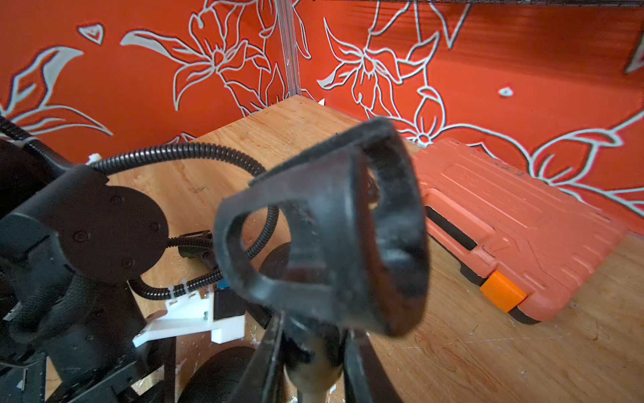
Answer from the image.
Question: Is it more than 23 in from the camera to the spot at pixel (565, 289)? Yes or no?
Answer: No

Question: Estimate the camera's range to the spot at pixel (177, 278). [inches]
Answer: 13.8

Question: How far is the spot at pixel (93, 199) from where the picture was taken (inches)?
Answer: 5.5

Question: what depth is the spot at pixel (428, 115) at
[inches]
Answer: 20.9

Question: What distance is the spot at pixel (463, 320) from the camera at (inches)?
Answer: 11.0

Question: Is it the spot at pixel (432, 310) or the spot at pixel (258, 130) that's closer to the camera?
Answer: spot at pixel (432, 310)

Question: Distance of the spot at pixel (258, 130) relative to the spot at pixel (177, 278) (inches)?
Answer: 17.2

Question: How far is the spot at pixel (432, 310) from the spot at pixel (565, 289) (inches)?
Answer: 5.2

